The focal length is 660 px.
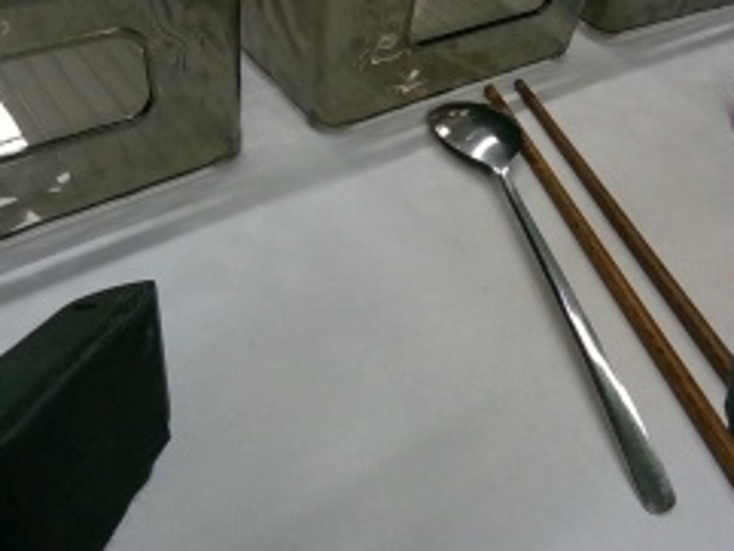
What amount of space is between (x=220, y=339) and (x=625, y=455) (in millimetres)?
121

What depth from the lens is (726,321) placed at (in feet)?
0.733

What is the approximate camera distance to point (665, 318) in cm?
22.2

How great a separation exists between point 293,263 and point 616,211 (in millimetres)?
126

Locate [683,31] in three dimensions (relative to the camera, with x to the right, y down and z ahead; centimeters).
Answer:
(17.9, -13.8, 36.1)

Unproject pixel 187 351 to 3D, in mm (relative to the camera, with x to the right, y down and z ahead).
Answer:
(-51, 22, 192)

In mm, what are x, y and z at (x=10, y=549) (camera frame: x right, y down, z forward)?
(-32, 25, 61)

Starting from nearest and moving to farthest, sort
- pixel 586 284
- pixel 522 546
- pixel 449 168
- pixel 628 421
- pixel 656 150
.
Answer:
pixel 522 546 → pixel 628 421 → pixel 586 284 → pixel 449 168 → pixel 656 150

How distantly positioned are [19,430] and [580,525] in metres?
0.149

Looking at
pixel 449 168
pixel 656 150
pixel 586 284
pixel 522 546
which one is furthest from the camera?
pixel 656 150

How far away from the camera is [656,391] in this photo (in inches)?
7.92

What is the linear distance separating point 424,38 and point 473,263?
0.341 feet

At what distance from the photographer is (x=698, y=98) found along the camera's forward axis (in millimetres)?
319

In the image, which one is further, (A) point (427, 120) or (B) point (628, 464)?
(A) point (427, 120)

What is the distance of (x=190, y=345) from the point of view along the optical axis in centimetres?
19.4

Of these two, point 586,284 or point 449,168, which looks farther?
point 449,168

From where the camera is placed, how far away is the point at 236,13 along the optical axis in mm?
204

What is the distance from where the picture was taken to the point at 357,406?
187 mm

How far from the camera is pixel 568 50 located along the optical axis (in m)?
0.334

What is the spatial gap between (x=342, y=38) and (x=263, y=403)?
130 millimetres

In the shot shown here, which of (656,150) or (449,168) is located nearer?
(449,168)

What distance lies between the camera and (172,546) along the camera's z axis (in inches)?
6.18

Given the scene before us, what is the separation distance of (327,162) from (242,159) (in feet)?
0.105
